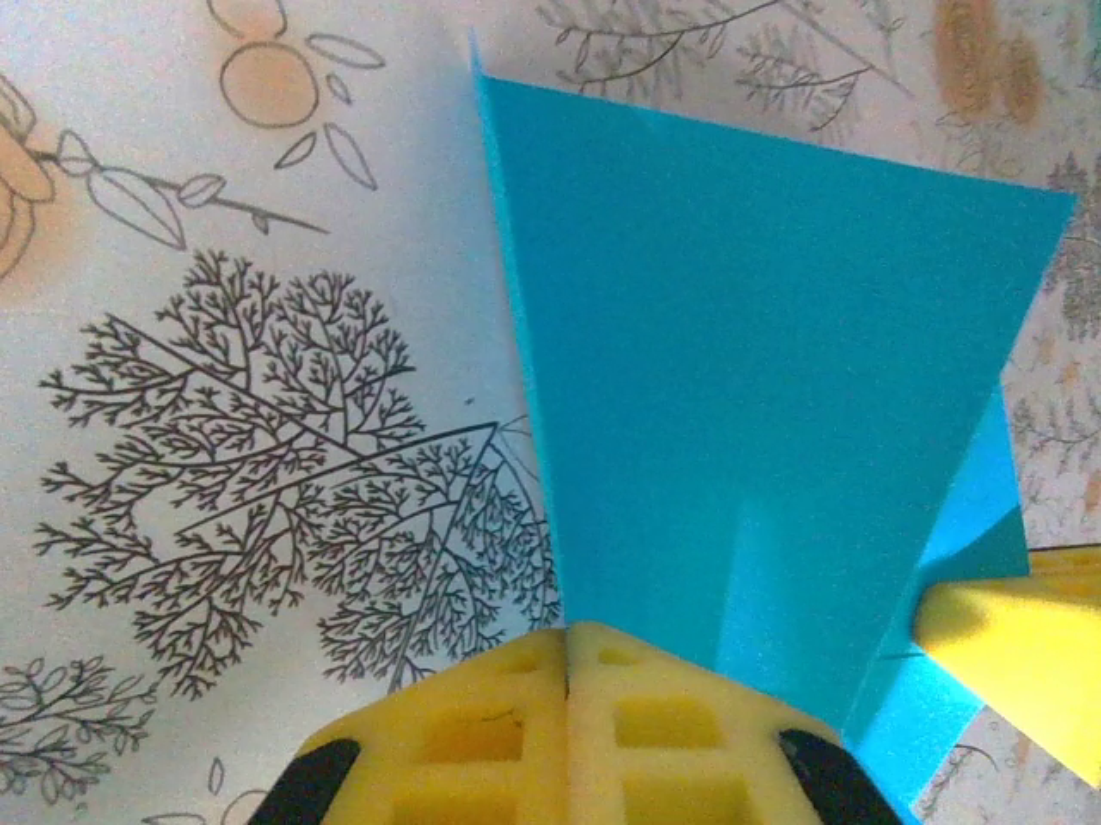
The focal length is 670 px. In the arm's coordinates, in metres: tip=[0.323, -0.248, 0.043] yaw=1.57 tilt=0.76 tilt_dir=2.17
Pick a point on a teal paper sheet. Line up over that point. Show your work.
Teal paper sheet: pixel (766, 325)
Spot straight below the gripper: (473, 609)
Gap right in the picture ≈ 0.055 m
Gap up in the picture ≈ 0.049 m
Picture right, in the arm's axes = (cos(yaw), sin(yaw)) = (cos(1.57), sin(1.57)) = (0.001, 1.000)
Picture up, in the arm's axes = (-sin(yaw), cos(yaw)) = (-1.000, 0.001)
Move = gap right × picture right + gap up × picture up = 0.055 × (0.001, 1.000) + 0.049 × (-1.000, 0.001) = (-0.049, 0.055) m
New position = tip + move = (0.323, -0.248) + (-0.049, 0.055) = (0.274, -0.193) m
Length of the move = √((-0.049)² + 0.055²) = 0.074 m
Lined up before moving (within 0.02 m)? 0.074 ≥ 0.02, so no
